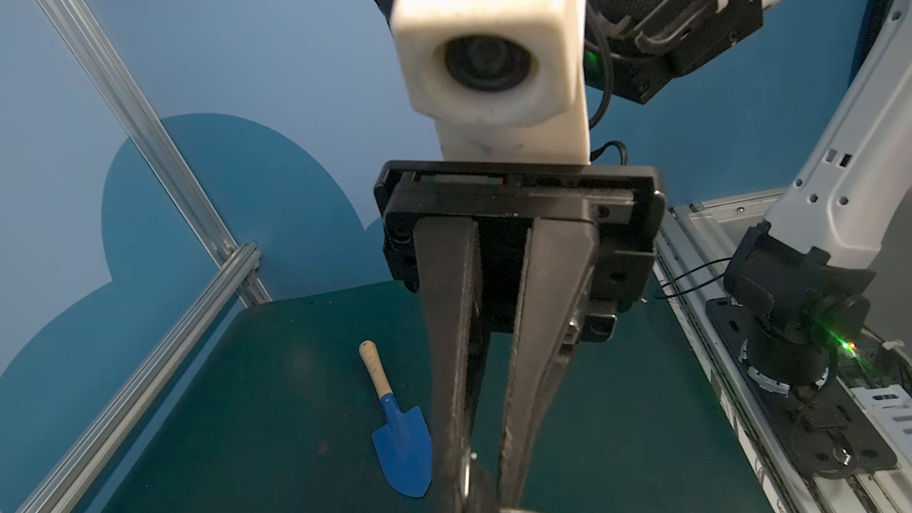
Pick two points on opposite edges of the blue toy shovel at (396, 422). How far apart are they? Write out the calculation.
Actual size ≈ 19.4 cm
Endpoints: (370, 340), (420, 497)
Size in pixels = √((420 − 370)² + (497 − 340)²) = 165 px
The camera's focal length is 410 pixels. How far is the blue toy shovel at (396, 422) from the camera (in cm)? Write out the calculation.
Depth = focal length × actual size / size in pixels = 410 × 19.4 / 165 = 48.2 cm
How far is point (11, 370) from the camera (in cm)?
44.1
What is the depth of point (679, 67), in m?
0.192
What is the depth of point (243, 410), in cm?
55.4
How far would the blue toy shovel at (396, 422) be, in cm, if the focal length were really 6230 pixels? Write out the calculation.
Depth = focal length × actual size / size in pixels = 6230 × 19.4 / 165 = 732.5 cm
